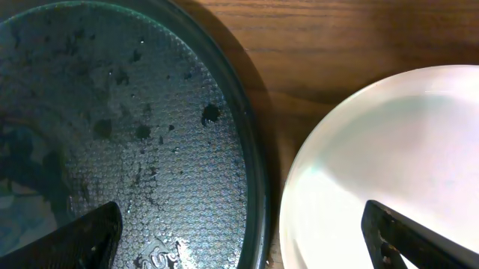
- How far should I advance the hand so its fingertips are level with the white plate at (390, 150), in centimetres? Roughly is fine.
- approx. 7 centimetres
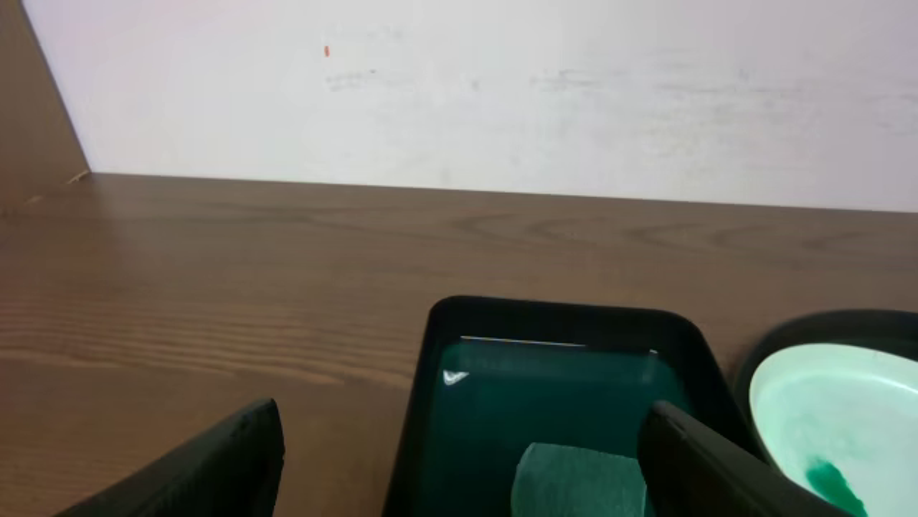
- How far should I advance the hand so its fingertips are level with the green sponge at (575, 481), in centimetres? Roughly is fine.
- approx. 8 centimetres
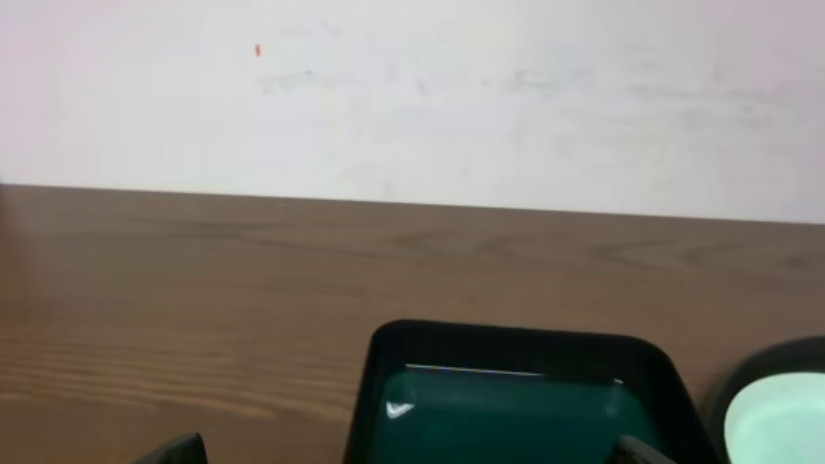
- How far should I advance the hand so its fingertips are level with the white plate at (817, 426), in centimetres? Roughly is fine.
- approx. 17 centimetres
